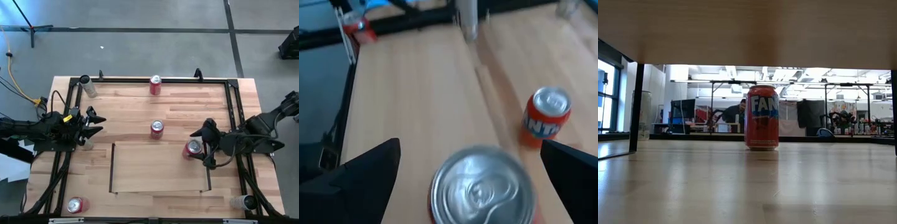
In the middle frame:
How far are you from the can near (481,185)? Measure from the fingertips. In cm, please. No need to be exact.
2
